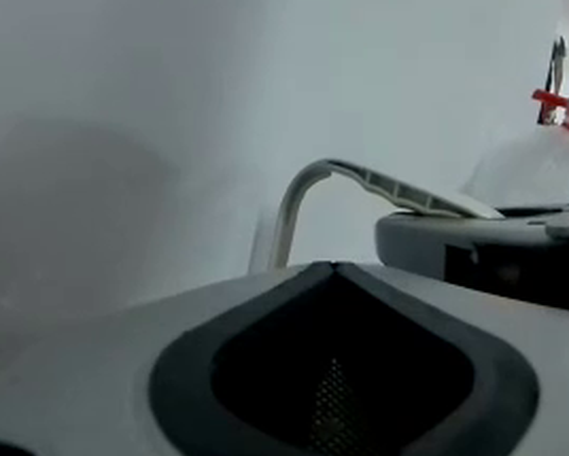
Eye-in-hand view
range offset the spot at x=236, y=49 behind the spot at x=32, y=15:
7.0cm
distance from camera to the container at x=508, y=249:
10.0cm
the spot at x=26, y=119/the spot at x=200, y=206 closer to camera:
the spot at x=26, y=119
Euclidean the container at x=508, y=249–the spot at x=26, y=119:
22.4cm
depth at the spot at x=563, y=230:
8.3cm
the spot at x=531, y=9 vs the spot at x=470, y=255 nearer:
the spot at x=470, y=255
